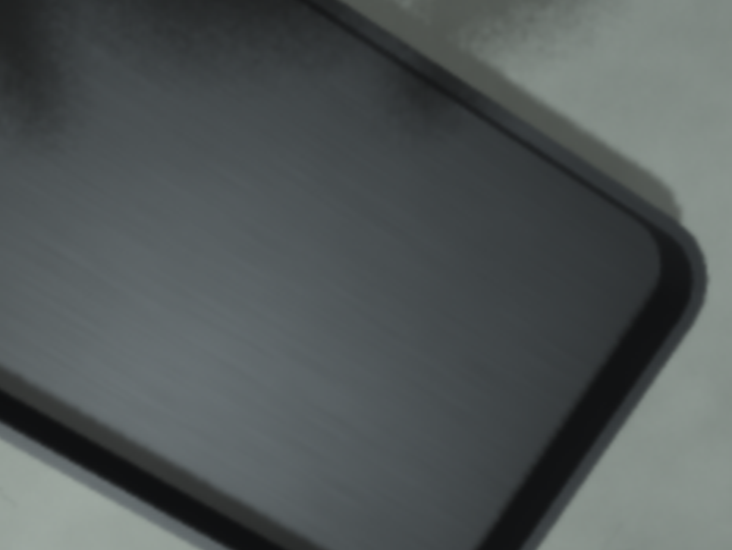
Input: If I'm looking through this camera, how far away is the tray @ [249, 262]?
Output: Close to 29.0 centimetres.
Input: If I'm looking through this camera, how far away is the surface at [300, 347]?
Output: Close to 29.6 centimetres.
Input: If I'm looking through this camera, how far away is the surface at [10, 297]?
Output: Close to 28.5 centimetres.
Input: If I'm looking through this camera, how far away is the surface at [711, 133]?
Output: Close to 30.2 centimetres.
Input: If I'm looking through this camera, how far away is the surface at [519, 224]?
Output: Close to 29.7 centimetres.
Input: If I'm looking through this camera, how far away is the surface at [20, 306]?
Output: Close to 28.5 centimetres.
